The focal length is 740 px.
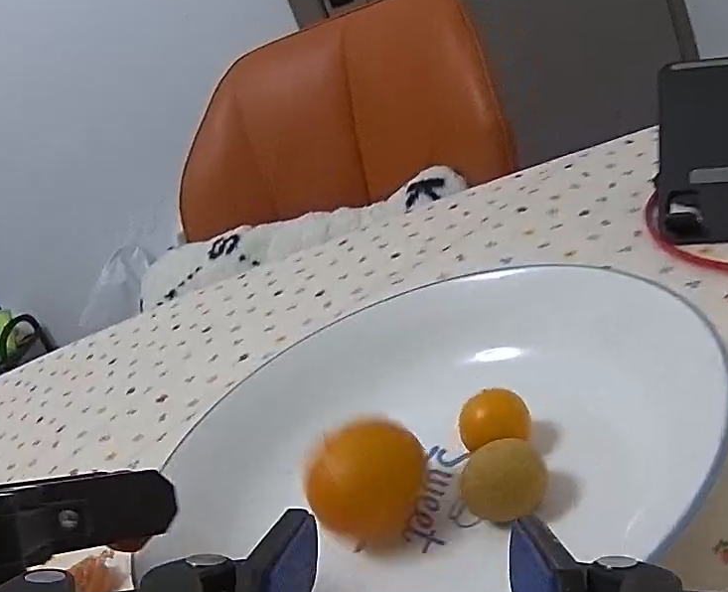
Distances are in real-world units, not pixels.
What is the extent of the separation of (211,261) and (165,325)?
12.98 inches

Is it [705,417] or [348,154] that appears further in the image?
[348,154]

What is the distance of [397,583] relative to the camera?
0.732 ft

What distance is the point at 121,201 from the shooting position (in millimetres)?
1858

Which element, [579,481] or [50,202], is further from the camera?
[50,202]

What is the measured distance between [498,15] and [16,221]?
4.464 feet

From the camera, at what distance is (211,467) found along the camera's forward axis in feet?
0.933

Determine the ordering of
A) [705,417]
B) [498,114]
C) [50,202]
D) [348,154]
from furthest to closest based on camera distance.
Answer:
1. [50,202]
2. [348,154]
3. [498,114]
4. [705,417]

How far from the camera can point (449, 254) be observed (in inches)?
17.65

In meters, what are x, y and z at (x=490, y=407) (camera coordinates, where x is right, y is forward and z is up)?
(0.043, 0.250, -0.038)

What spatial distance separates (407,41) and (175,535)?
2.195ft

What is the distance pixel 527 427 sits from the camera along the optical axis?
0.829 ft

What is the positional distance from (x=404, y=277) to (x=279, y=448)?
0.590 feet

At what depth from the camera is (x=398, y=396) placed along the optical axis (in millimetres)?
308

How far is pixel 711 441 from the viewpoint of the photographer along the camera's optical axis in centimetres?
17.5

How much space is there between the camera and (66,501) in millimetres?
165

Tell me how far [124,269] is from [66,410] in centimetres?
125.4

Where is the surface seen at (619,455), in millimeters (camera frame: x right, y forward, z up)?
(82, 226, -51)

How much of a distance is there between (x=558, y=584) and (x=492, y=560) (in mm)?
128

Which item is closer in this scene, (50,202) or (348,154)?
(348,154)

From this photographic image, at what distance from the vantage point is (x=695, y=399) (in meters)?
0.204

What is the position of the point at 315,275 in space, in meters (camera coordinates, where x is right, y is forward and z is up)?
(-0.034, 0.525, 0.015)

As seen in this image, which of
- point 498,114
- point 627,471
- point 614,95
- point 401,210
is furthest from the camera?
point 614,95
